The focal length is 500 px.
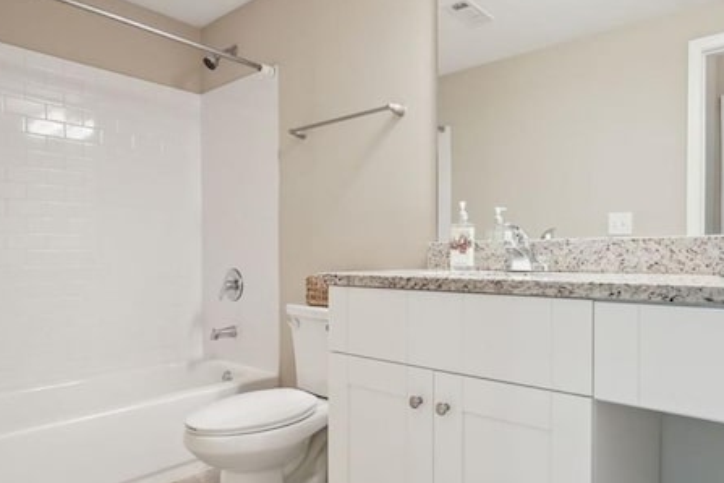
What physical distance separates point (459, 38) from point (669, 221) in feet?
3.26

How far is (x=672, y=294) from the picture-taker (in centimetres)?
83

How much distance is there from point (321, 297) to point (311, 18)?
1294mm

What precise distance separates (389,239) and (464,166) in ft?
1.41

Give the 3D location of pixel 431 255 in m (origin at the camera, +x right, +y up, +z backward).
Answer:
(0.27, -0.05, -1.87)

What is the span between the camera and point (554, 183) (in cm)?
154

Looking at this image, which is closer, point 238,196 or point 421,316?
point 421,316

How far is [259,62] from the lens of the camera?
2684 millimetres

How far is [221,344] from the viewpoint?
2872 millimetres

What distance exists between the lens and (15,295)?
245 centimetres

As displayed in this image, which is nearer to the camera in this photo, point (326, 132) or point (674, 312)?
point (674, 312)

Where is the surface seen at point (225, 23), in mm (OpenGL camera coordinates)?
(-744, 1216, -2938)

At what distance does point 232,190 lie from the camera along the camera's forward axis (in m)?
2.85

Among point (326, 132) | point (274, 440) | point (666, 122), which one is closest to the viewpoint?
point (666, 122)

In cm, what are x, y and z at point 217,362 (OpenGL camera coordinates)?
(-78, -67, -283)

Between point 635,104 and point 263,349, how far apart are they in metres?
2.02

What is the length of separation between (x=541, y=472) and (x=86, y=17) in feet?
9.57

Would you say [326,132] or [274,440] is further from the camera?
[326,132]

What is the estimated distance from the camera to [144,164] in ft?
9.46

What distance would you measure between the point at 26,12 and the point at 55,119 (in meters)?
0.49

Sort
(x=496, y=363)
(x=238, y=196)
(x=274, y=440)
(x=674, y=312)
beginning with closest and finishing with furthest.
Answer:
(x=674, y=312), (x=496, y=363), (x=274, y=440), (x=238, y=196)

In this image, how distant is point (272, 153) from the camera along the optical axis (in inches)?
102

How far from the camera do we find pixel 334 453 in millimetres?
1459
